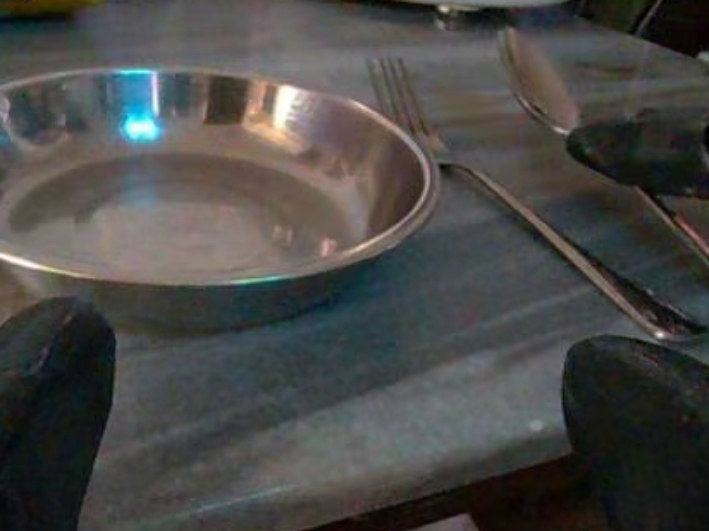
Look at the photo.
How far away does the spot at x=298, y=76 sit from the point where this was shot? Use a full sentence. The z-distance from the camera to the spot at x=298, y=76 is 14.9in.
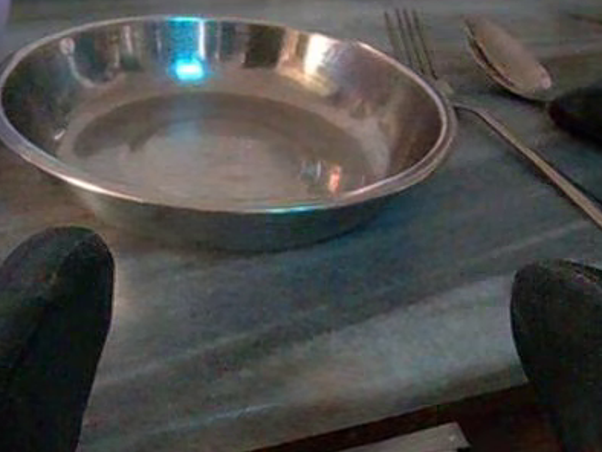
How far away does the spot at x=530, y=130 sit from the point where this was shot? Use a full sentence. The z-distance from the camera to the spot at x=530, y=130 is 11.2in.
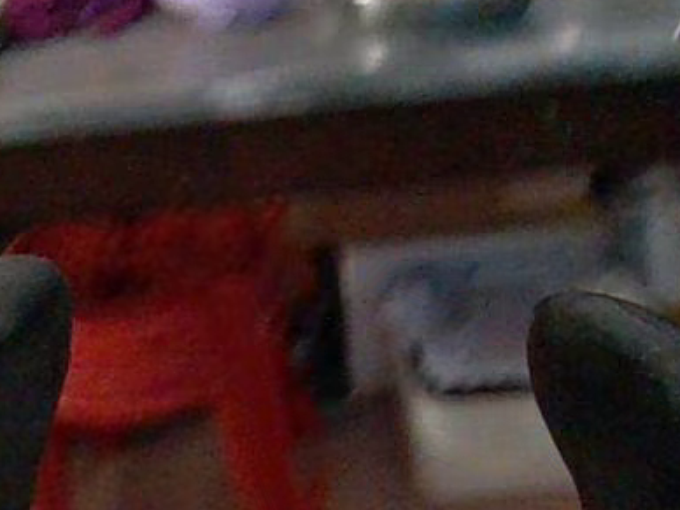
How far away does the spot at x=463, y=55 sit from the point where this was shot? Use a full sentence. The z-distance from the camera to the spot at x=463, y=55 is 16.9in.
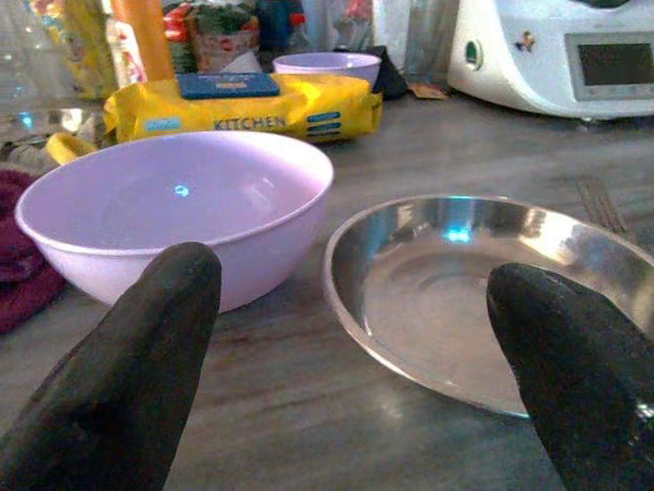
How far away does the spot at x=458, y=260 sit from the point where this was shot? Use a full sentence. The z-distance from the camera to the spot at x=458, y=260 is 9.0in.
